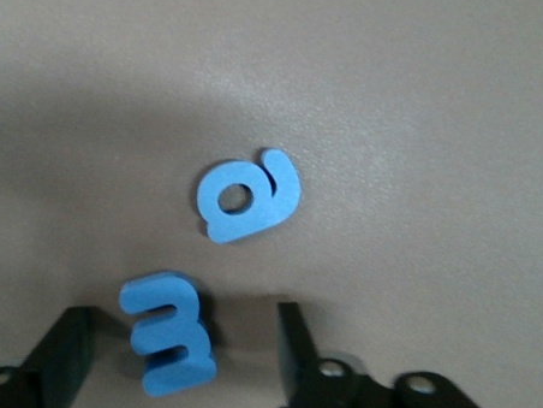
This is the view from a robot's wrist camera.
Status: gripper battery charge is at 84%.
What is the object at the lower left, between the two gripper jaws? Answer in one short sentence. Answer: It is a blue letter that looks like an m.
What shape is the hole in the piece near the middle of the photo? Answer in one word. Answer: Round
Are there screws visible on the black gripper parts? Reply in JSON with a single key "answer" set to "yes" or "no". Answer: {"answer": "yes"}
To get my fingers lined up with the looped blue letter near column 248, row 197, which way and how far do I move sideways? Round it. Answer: right: 2 cm
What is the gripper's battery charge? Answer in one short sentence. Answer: The gripper's battery charge is 84%.
